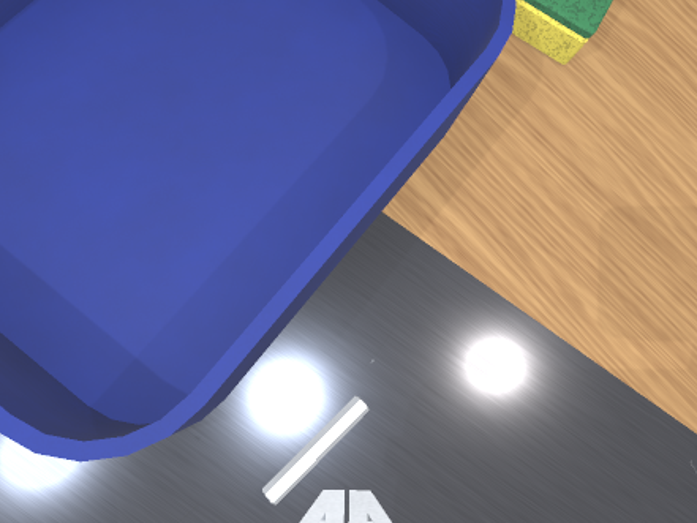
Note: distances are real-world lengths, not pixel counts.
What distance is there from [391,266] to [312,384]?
0.063 meters

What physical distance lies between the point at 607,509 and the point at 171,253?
219 mm

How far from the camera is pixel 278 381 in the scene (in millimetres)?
231

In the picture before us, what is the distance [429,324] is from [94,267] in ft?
0.477

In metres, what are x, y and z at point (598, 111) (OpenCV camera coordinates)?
(0.129, -0.078, 0.281)

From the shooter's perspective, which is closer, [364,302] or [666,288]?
[364,302]

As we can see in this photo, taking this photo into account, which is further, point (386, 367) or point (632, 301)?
point (632, 301)

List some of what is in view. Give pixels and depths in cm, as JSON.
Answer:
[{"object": "bin", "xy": [179, 165], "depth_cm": 24.3}]

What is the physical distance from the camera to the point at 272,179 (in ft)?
0.811

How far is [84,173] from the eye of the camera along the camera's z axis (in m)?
0.237

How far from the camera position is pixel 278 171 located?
0.248 meters

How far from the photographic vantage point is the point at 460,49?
0.826 feet

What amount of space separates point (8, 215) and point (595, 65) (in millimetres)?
291

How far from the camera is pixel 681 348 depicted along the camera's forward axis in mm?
258

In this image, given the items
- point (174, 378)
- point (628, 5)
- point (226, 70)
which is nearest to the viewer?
point (174, 378)

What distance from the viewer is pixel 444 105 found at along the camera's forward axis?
19.4 centimetres

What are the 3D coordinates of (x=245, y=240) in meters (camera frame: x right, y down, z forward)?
(-0.045, -0.009, 0.239)

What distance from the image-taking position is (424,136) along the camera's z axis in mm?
190
